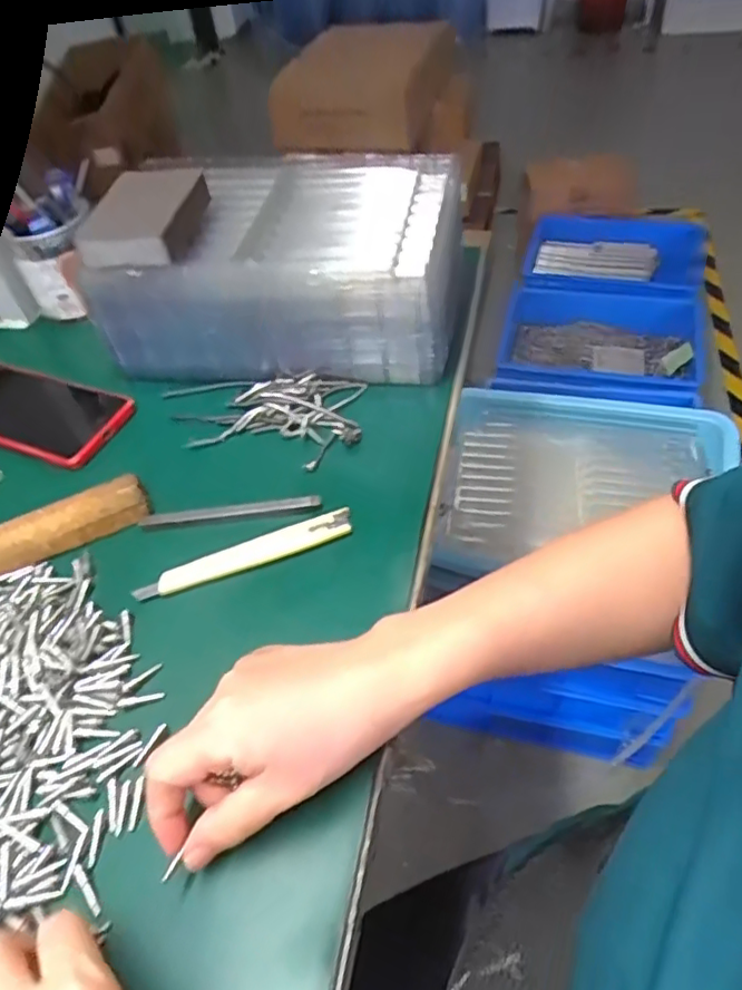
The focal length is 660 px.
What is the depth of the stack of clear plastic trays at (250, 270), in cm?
55.4
